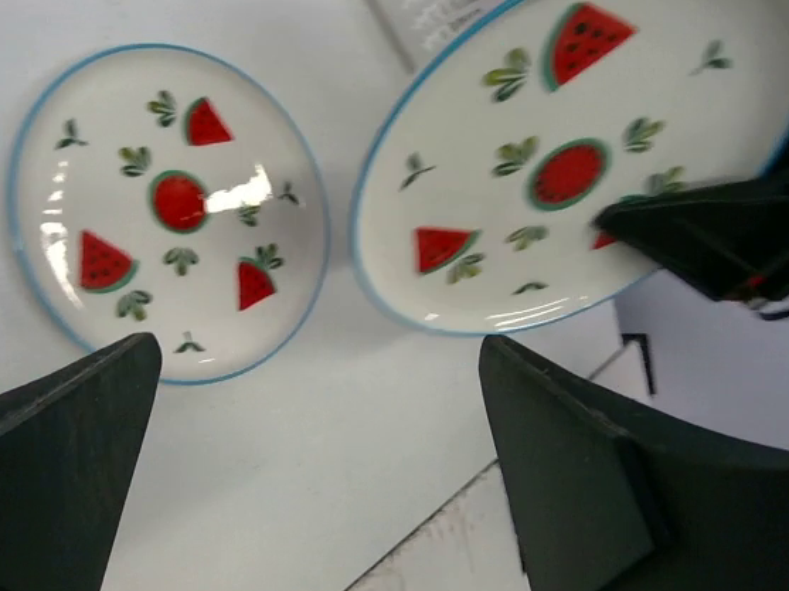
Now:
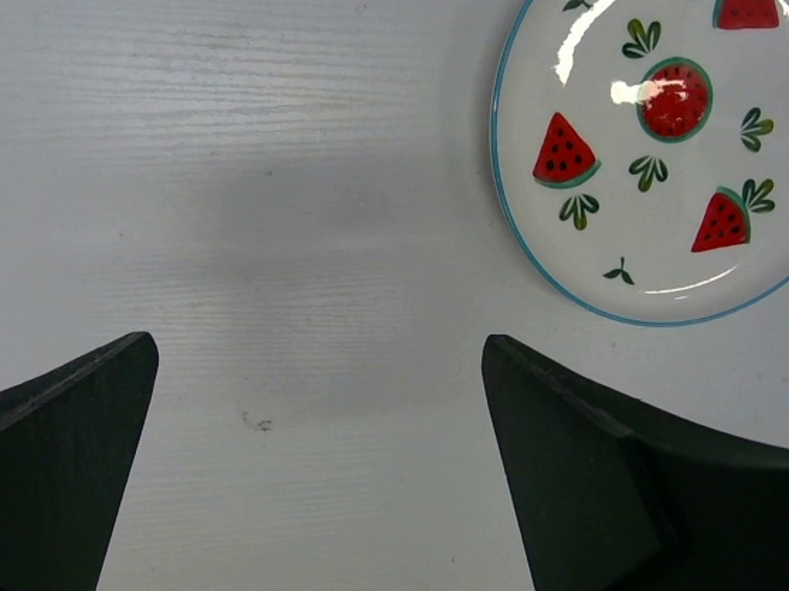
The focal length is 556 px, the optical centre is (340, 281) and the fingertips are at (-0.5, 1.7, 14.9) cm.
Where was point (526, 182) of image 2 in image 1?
[75, 295]
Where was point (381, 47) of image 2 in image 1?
out of view
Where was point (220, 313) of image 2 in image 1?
out of view
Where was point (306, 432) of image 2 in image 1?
out of view
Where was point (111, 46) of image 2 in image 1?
out of view
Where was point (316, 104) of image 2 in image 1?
out of view
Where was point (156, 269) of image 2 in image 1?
out of view
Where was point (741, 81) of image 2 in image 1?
[224, 180]
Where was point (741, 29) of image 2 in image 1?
[209, 144]
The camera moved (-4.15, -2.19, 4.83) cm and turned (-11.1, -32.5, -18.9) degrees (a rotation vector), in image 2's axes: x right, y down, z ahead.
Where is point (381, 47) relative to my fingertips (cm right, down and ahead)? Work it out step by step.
Match in image 1: out of view, so can't triangulate
Estimated depth ≈ 25.1 cm
Right of the camera = (x − centre x) × depth / focal length = (381 − 340) × 25.1 / 556 = 1.9 cm
Down from the camera = (y − centre y) × depth / focal length = (47 − 281) × 25.1 / 556 = -10.6 cm
From the fingertips = (right, down, depth) − fingertips = (1.9, -10.6, 25.1) − (-0.5, 1.7, 14.9) = (2.4, -12.3, 10.2) cm
Between the fingers? no
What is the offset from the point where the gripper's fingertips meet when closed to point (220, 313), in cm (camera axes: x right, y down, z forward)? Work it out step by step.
Match in image 1: out of view, so can't triangulate
Estimated depth ≈ 27.0 cm
Right of the camera = (x − centre x) × depth / focal length = (220 − 340) × 27.0 / 556 = -5.8 cm
Down from the camera = (y − centre y) × depth / focal length = (313 − 281) × 27.0 / 556 = 1.6 cm
From the fingertips = (right, down, depth) − fingertips = (-5.8, 1.6, 27.0) − (-0.5, 1.7, 14.9) = (-5.3, -0.1, 12.1) cm
Between the fingers? no
